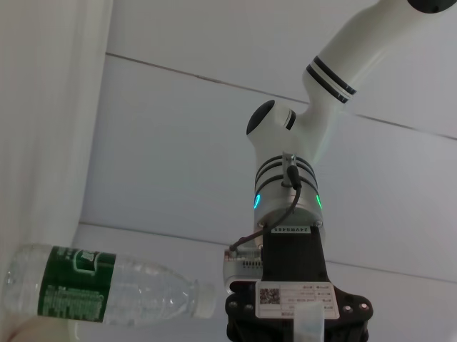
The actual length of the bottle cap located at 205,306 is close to 31 mm.
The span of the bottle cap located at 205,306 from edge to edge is 18 mm.
